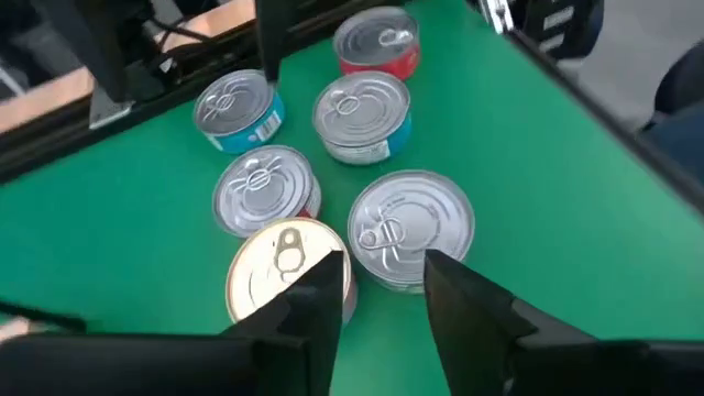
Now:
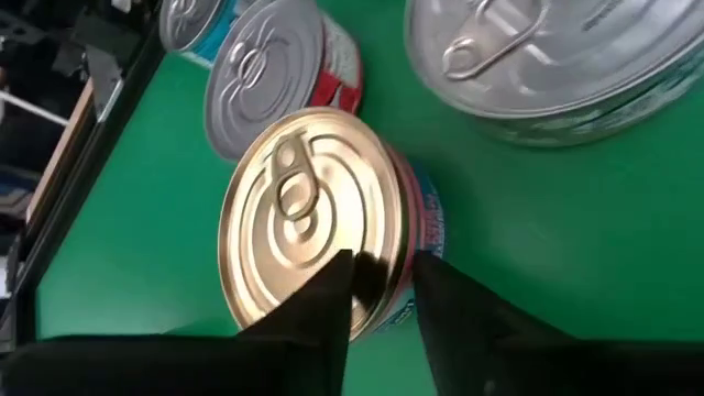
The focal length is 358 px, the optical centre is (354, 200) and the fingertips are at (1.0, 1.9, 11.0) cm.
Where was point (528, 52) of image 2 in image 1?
[392, 250]
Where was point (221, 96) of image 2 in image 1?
[230, 183]
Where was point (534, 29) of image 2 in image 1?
[397, 242]
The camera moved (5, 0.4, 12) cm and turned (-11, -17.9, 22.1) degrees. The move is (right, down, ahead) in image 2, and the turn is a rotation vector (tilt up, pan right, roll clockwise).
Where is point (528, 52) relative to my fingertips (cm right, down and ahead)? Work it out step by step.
In image 1: (392, 250)
Lens distortion: small
With the camera's turn undone = (392, 250) rotated by (11, 17.9, -22.1) degrees = (514, 141)
Parallax in y = 141 - 52 = 89 px
Pixels from centre = 141 - 200 = -59 px
Depth = (focal length × move down - pixels from centre × move ahead) / parallax = (358 × 0.4 - (-59) × 12) / 89 = (143.2 - (-708)) / 89 = 851.2 / 89 = 9.6 cm
Right of the camera = (x - centre x) × depth / focal length = (528 - 354) × 9.6 / 358 = 4.7 cm
Down from the camera = (y - centre y) × depth / focal length = (52 - 200) × 9.6 / 358 = -4.0 cm
Offset = (right, down, depth) - fingertips = (4.7, -4.0, 9.6) - (1.0, 1.9, 11.0) = (3.7, -5.9, -1.4) cm
Would closing now pinch that exact spot? no
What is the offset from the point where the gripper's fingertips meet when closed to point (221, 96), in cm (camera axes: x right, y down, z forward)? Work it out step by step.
In image 1: (230, 183)
Lens distortion: small
With the camera's turn undone = (230, 183) rotated by (11, 17.9, -22.1) degrees = (333, 142)
Parallax in x = 333 - 221 = 112 px
Pixels from centre = 333 - 354 = -21 px
Depth = (focal length × move right - pixels from centre × move ahead) / parallax = (358 × 5 - (-21) × 12) / 112 = (1790 - (-252)) / 112 = 2042 / 112 = 18.2 cm
Right of the camera = (x - centre x) × depth / focal length = (221 - 354) × 18.2 / 358 = -6.8 cm
Down from the camera = (y - centre y) × depth / focal length = (96 - 200) × 18.2 / 358 = -5.3 cm
Offset = (right, down, depth) - fingertips = (-6.8, -5.3, 18.2) - (1.0, 1.9, 11.0) = (-7.8, -7.2, 7.2) cm
Would closing now pinch that exact spot? no
